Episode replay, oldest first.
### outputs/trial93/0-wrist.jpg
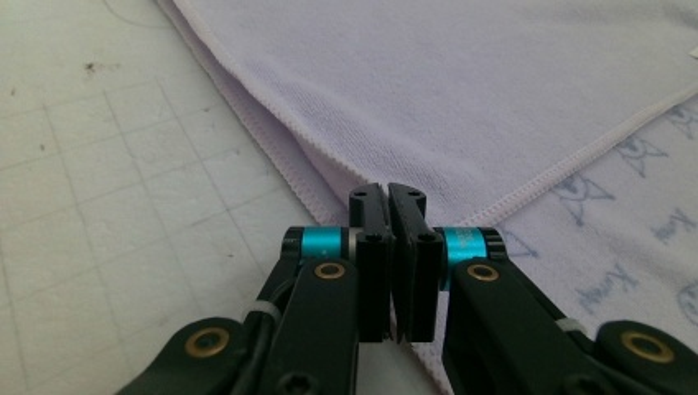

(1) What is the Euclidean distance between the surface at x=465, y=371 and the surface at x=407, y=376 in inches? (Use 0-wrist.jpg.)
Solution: 1.2 inches
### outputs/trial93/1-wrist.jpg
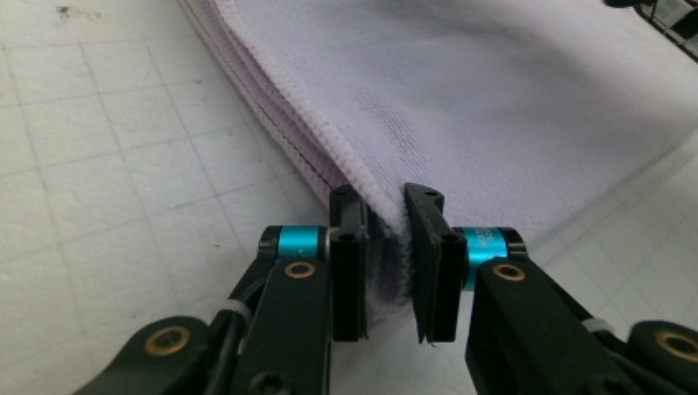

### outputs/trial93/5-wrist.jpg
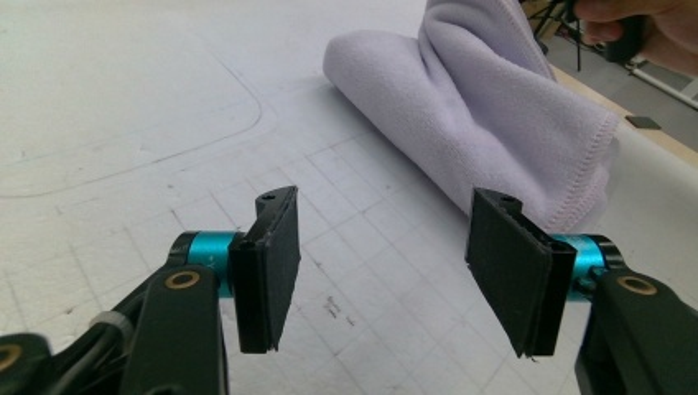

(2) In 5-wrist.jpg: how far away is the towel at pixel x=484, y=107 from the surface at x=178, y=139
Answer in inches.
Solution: 6.8 inches
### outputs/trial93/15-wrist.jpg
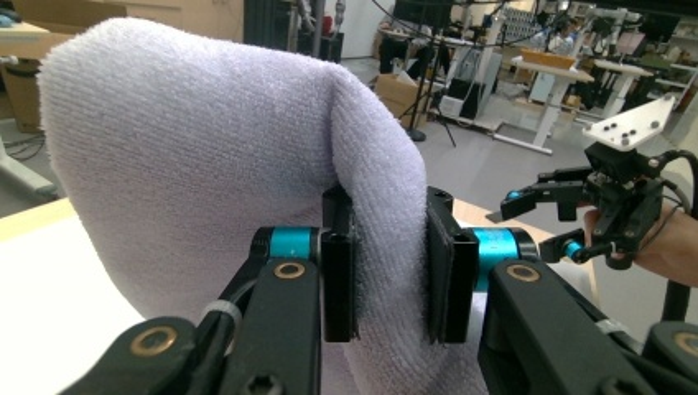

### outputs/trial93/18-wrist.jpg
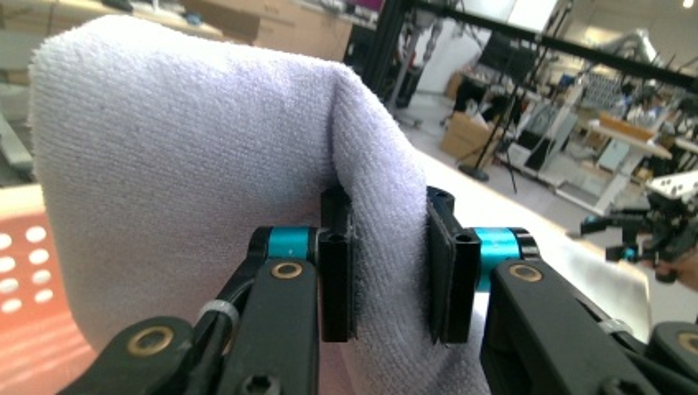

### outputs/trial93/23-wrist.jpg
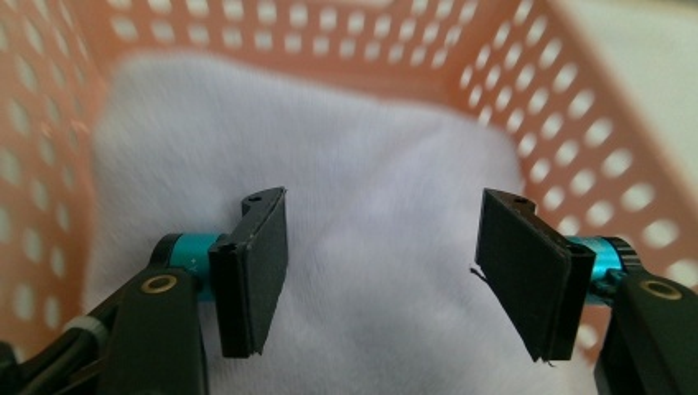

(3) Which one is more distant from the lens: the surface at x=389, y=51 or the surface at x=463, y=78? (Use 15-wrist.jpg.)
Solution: The surface at x=389, y=51
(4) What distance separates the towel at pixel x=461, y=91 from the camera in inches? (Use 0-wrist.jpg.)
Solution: 7.0 inches
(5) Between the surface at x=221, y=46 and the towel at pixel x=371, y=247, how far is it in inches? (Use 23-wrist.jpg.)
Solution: 5.0 inches
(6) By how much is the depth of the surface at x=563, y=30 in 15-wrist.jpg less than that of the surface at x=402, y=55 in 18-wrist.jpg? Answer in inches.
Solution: 24.5 inches
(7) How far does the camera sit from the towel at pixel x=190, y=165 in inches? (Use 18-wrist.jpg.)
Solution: 3.7 inches
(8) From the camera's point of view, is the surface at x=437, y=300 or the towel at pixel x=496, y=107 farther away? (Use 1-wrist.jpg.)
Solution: The towel at pixel x=496, y=107
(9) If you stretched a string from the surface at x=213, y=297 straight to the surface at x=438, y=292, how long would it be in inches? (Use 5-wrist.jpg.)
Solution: 5.1 inches
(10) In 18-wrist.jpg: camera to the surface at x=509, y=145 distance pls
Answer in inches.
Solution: 135.4 inches
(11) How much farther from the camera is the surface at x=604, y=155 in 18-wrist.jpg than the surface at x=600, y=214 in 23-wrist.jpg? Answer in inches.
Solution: 164.6 inches
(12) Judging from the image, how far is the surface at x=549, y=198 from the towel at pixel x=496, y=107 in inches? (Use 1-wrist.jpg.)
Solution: 2.1 inches
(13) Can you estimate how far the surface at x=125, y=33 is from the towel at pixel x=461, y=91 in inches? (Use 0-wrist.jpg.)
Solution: 6.3 inches
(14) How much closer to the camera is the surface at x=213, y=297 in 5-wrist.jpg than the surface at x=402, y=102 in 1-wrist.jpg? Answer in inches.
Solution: 3.7 inches
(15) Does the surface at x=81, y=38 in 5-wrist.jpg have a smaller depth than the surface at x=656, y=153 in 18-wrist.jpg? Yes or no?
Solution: Yes
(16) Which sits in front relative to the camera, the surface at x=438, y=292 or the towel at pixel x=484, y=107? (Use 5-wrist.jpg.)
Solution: The surface at x=438, y=292
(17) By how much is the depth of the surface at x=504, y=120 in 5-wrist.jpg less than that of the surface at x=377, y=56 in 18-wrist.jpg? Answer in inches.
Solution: 52.0 inches
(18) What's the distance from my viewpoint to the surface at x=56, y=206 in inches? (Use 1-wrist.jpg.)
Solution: 3.6 inches
